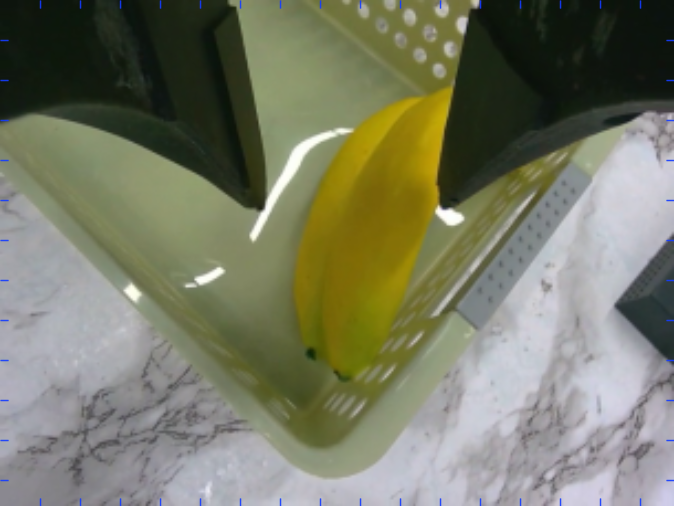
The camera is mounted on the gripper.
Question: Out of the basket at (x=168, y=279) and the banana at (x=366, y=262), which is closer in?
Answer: the banana

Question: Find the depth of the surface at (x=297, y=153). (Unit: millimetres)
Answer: ~233 mm

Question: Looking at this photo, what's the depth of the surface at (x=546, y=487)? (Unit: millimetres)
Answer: ~195 mm

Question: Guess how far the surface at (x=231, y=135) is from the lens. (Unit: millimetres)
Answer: ~104 mm

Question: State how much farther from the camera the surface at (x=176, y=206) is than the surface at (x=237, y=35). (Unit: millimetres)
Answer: ~99 mm

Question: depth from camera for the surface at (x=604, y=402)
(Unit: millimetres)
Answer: ~213 mm

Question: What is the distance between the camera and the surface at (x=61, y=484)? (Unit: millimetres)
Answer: ~168 mm

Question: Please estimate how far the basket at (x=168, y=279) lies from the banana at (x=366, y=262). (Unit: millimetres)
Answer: ~103 mm

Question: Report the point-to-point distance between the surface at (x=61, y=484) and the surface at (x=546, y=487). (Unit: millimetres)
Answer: ~217 mm

